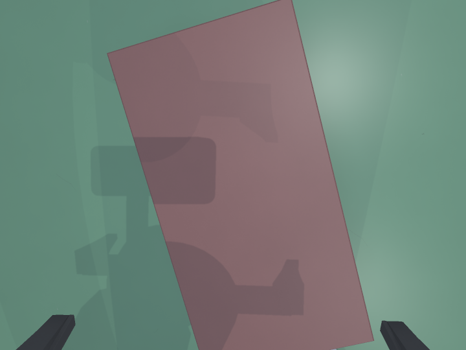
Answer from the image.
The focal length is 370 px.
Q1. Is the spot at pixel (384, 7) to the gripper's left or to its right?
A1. Right, that's it.

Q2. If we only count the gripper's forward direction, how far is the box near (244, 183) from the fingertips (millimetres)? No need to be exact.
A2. 109mm more.

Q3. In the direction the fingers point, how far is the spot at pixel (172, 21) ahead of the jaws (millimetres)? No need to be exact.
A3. Close to 229mm.

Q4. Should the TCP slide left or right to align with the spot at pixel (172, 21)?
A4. Left for the spot at pixel (172, 21).

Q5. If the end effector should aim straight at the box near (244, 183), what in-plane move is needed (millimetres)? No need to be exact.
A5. 8mm right and 8mm up should do it.

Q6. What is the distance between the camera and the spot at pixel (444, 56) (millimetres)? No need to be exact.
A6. Roughly 296mm.

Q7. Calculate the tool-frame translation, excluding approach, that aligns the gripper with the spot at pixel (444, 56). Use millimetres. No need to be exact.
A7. 168mm right and 77mm up in the end effector's frame.

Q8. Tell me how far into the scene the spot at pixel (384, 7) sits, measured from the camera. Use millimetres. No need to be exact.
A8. It's roughly 293mm from the lens.

